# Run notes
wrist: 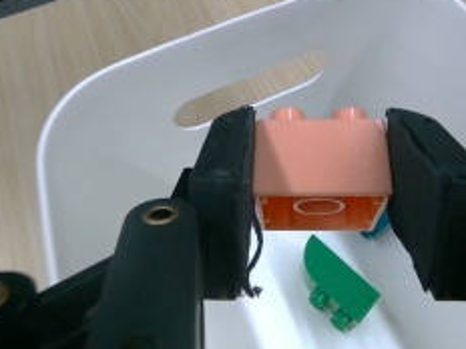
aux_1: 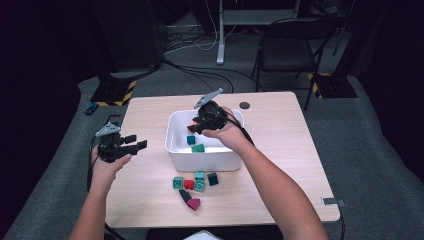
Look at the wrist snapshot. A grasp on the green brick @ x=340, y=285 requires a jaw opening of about 1.7 in.
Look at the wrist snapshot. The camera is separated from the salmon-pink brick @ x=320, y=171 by 3.8 in.
